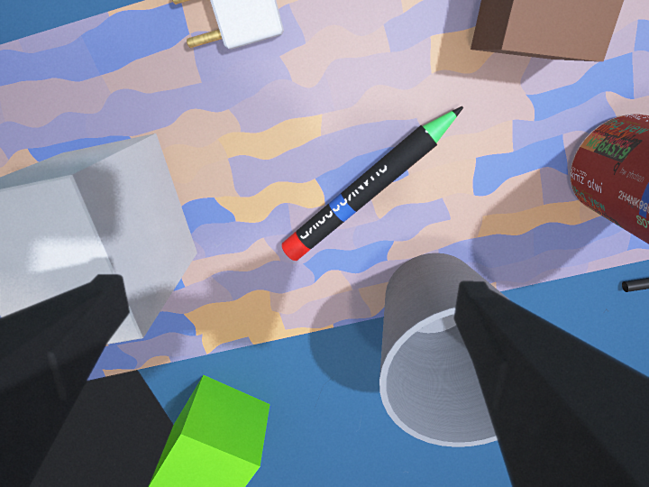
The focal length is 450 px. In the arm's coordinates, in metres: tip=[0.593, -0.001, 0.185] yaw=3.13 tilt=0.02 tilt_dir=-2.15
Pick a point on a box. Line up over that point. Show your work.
Box: at (95, 229)
Where the gripper would land: (308, 174)
Error right in the picture ≈ -0.076 m
Error up in the picture ≈ 0.001 m
Picture right, in the arm's axes = (cos(yaw), sin(yaw)) = (cos(3.13), sin(3.13)) = (-1.000, 0.012)
Picture up, in the arm's axes = (-sin(yaw), cos(yaw)) = (-0.012, -1.000)
Move = error right × picture right + error up × picture up = -0.076 × (-1.000, 0.012) + 0.001 × (-0.012, -1.000) = (0.076, -0.002) m
New position = tip + move = (0.593, -0.001) + (0.076, -0.002) = (0.669, -0.003) m
Distance to move = √(0.076² + (-0.002)²) = 0.076 m
Already lined up (within 0.02 m)? 0.076 ≥ 0.02, so no
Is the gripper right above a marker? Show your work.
Marker: at (368, 186)
Where the gripper would land: (308, 174)
Error right in the picture ≈ 0.031 m
Error up in the picture ≈ -0.002 m
Picture right, in the arm's axes = (cos(yaw), sin(yaw)) = (cos(3.13), sin(3.13)) = (-1.000, 0.012)
Picture up, in the arm's axes = (-sin(yaw), cos(yaw)) = (-0.012, -1.000)
Move = error right × picture right + error up × picture up = 0.031 × (-1.000, 0.012) + (-0.002) × (-0.012, -1.000) = (-0.031, 0.002) m
New position = tip + move = (0.593, -0.001) + (-0.031, 0.002) = (0.562, 0.001) m
Distance to move = √((-0.031)² + 0.002²) = 0.031 m
Lined up (within 0.02 m)? 0.031 ≥ 0.02, so no
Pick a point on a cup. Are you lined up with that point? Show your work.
Cup: at (432, 356)
Where the gripper would land: (308, 174)
Error right in the picture ≈ 0.073 m
Error up in the picture ≈ -0.102 m
Picture right, in the arm's axes = (cos(yaw), sin(yaw)) = (cos(3.13), sin(3.13)) = (-1.000, 0.012)
Picture up, in the arm's axes = (-sin(yaw), cos(yaw)) = (-0.012, -1.000)
Move = error right × picture right + error up × picture up = 0.073 × (-1.000, 0.012) + (-0.102) × (-0.012, -1.000) = (-0.072, 0.103) m
New position = tip + move = (0.593, -0.001) + (-0.072, 0.103) = (0.521, 0.102) m
Distance to move = √((-0.072)² + 0.103²) = 0.126 m
Lined up (within 0.02 m)? 0.126 ≥ 0.02, so no
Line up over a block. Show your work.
Block: at (214, 439)
Where the gripper would land: (308, 174)
Error right in the picture ≈ -0.055 m
Error up in the picture ≈ -0.148 m
Picture right, in the arm's axes = (cos(yaw), sin(yaw)) = (cos(3.13), sin(3.13)) = (-1.000, 0.012)
Picture up, in the arm's axes = (-sin(yaw), cos(yaw)) = (-0.012, -1.000)
Move = error right × picture right + error up × picture up = -0.055 × (-1.000, 0.012) + (-0.148) × (-0.012, -1.000) = (0.057, 0.147) m
New position = tip + move = (0.593, -0.001) + (0.057, 0.147) = (0.650, 0.146) m
Distance to move = √(0.057² + 0.147²) = 0.158 m
Already lined up (within 0.02 m)? 0.158 ≥ 0.02, so no
